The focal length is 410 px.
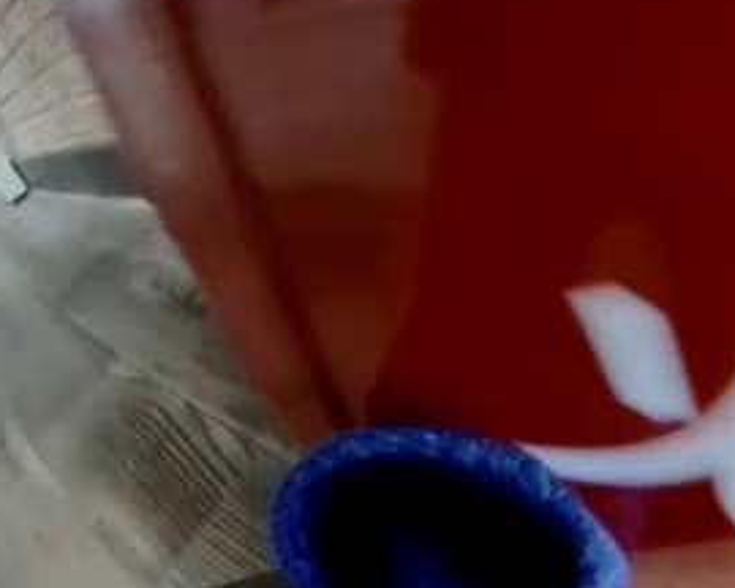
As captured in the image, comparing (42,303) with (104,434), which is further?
(42,303)

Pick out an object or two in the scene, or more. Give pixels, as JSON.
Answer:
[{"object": "blue cloth", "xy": [445, 551]}]

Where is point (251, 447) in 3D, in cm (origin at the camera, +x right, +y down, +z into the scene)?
(-6.8, 8.9, 22.6)

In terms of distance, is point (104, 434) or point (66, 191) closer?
point (104, 434)

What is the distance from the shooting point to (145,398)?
277 millimetres

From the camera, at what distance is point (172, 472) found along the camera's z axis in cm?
22.5

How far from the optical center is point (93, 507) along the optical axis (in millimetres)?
216

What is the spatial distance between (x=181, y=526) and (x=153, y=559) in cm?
2.4

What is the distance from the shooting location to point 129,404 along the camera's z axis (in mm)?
276

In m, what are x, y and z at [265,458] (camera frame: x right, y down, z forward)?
(-0.059, 0.092, 0.219)

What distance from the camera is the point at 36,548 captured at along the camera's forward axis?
0.200 m

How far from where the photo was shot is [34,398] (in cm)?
31.2

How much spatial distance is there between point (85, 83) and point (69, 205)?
0.304 m

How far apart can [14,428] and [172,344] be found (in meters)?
0.173

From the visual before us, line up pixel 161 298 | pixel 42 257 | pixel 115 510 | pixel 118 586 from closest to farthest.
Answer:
pixel 118 586, pixel 115 510, pixel 161 298, pixel 42 257

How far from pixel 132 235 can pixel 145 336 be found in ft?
0.730

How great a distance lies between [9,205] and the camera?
2.969 feet

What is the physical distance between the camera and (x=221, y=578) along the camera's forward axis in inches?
6.72
